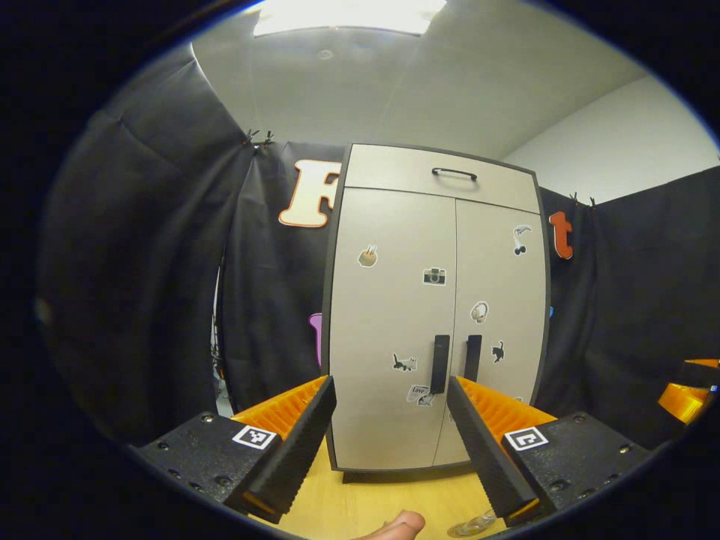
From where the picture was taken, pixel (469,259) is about 45 centimeters away.
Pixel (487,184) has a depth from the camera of 48 centimeters.
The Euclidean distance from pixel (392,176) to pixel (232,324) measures 72 centimeters.
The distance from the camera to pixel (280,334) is 77 centimeters.
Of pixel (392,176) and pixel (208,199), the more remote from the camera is pixel (208,199).
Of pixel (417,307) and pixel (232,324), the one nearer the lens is pixel (417,307).
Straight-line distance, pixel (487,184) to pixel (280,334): 81 centimeters.
